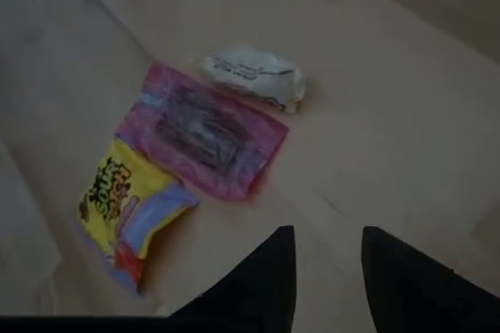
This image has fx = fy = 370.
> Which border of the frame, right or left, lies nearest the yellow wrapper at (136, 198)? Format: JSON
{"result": "left"}
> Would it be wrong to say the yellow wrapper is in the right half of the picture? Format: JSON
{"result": "yes"}
